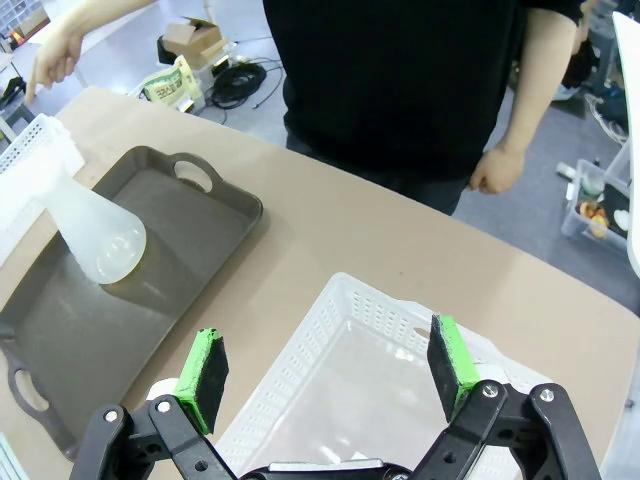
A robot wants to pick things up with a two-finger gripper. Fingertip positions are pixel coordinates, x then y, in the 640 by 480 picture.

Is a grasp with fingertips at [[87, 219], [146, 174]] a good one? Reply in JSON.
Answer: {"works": false, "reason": "finger_hits_object"}

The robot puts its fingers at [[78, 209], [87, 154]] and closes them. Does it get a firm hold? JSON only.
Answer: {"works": false, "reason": "slips"}

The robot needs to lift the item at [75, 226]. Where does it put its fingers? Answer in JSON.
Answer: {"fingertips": [[29, 218], [88, 173]]}

